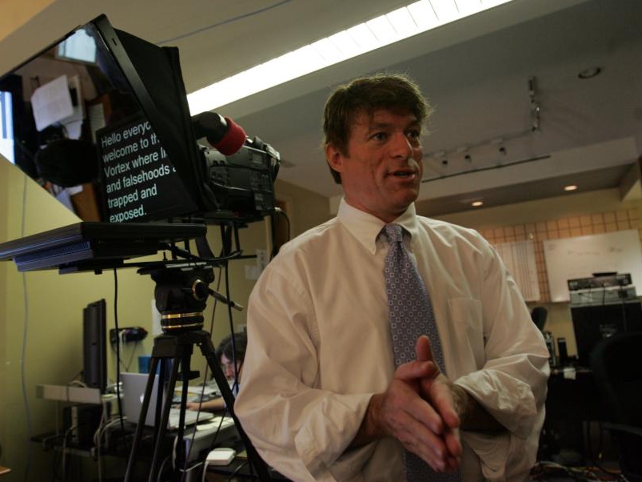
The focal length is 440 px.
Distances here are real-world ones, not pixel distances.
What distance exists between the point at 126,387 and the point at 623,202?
6686 mm

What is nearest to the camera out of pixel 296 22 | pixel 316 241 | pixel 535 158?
pixel 316 241

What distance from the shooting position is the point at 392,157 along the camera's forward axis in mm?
1084

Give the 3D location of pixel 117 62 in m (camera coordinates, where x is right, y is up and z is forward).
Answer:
(-0.44, 0.39, 0.94)

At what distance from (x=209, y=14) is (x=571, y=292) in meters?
3.93

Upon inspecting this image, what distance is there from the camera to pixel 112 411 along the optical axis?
2.37m

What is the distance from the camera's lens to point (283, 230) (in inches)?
189

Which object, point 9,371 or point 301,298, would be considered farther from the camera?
point 9,371

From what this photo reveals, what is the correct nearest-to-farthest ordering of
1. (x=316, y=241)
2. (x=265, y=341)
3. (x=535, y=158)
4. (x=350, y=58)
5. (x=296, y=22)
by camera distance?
(x=265, y=341) < (x=316, y=241) < (x=296, y=22) < (x=350, y=58) < (x=535, y=158)

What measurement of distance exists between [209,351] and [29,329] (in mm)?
2056

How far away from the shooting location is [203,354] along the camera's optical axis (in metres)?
1.06

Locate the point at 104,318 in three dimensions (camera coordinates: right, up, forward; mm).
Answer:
(-1059, -377, 2094)

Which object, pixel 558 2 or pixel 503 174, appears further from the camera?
pixel 503 174

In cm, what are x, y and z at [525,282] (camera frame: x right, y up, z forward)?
(304, -61, 663)

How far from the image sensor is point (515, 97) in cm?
365

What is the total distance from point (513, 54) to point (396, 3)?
4.27 ft

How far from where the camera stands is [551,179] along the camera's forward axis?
544 centimetres

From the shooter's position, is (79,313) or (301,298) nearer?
(301,298)

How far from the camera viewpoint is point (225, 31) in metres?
2.11

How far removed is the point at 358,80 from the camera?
1167mm

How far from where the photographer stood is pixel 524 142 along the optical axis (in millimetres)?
4736

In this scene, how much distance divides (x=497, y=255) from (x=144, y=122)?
1.05 meters

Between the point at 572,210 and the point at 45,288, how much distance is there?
6.64 metres
